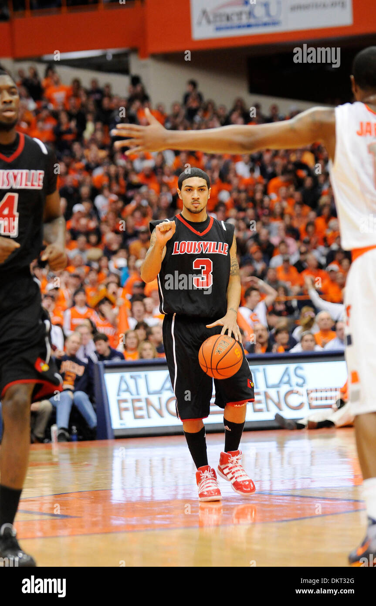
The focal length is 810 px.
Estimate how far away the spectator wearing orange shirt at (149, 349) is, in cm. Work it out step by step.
Edges: (147, 340), (147, 359)
Actual span ≈ 28.6 cm
Span in pixels = 359 - 340 = 19 px
Distance = focal length * actual span / span in pixels = 810 * 28.6 / 19 = 1219.3 cm
